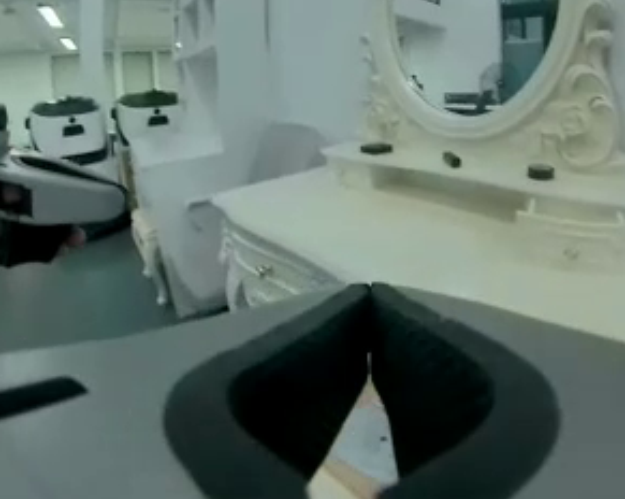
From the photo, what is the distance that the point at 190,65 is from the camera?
5.616ft

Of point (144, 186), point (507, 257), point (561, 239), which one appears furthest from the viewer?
point (144, 186)

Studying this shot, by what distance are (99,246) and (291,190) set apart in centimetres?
215.8

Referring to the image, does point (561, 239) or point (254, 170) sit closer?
point (561, 239)

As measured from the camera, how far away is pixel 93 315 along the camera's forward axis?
1.685 meters

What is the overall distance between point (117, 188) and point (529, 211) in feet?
1.730

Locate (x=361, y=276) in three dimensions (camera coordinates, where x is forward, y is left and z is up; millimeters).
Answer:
(475, -69, -39)

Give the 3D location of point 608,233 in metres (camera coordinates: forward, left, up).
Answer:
(0.329, -0.381, -0.010)

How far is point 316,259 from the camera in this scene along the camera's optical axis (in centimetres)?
54.1

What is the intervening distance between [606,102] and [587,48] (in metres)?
0.104

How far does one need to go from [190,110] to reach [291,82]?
98.2cm

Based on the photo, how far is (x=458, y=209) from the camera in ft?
2.086

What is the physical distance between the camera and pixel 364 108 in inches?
35.17

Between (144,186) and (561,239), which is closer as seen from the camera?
(561,239)

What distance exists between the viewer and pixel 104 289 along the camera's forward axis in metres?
1.896

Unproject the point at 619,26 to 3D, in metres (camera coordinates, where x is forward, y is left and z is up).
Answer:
(0.307, -0.528, 0.336)

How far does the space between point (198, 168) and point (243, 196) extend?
65.2cm

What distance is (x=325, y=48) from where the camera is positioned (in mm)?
955

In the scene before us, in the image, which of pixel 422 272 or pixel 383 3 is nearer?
pixel 422 272

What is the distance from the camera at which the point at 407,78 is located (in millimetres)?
711

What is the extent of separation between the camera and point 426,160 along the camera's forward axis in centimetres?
67.3

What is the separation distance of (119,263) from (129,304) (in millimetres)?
527

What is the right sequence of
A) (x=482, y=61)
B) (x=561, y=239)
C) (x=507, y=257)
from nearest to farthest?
(x=561, y=239), (x=507, y=257), (x=482, y=61)
